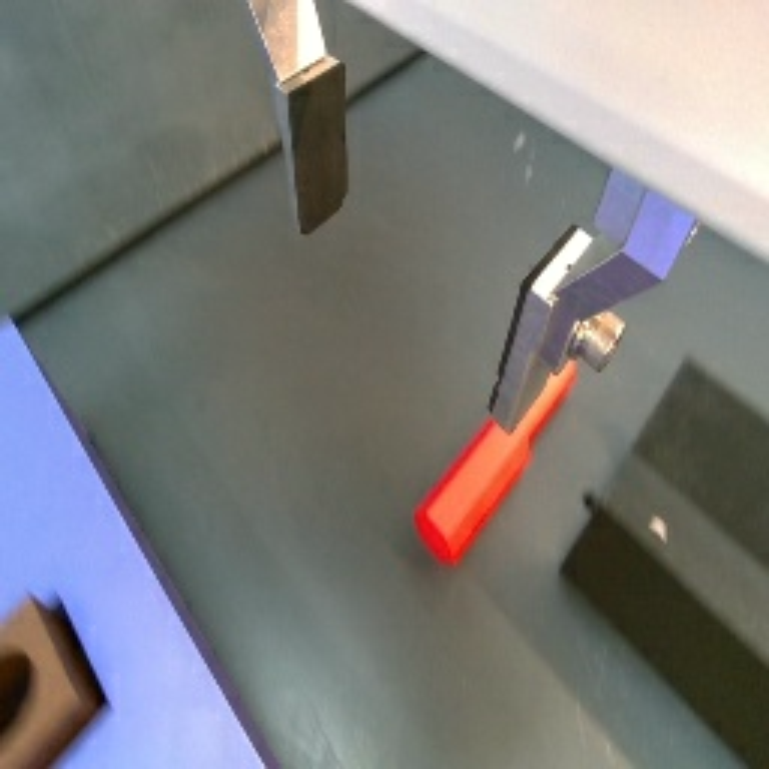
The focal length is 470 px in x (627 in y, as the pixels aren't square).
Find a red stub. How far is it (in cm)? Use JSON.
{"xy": [479, 479], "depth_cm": 19.7}
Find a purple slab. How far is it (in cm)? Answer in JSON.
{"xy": [64, 536], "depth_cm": 14.9}
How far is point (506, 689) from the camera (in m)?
0.178
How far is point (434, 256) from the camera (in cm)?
28.9
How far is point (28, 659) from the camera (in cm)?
12.6
